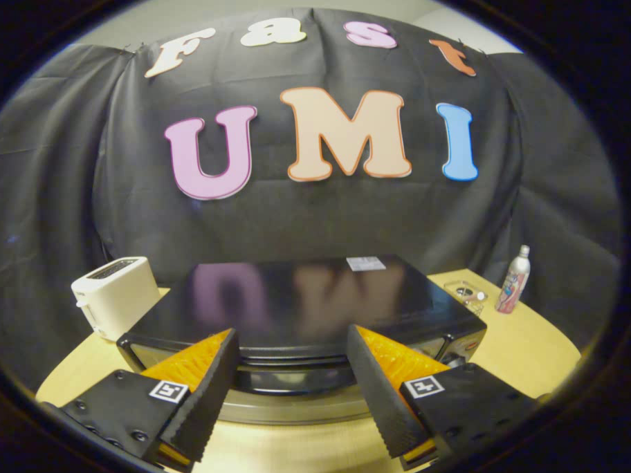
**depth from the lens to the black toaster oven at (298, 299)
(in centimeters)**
21 centimeters.

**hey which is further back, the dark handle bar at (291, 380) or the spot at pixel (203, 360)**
The dark handle bar at (291, 380).

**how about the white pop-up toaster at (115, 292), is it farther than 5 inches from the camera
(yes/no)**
Yes.

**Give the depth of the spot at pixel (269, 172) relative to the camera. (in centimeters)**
58 centimeters.

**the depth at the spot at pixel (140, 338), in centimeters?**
12 centimeters.

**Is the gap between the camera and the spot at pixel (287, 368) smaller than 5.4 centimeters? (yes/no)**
No.

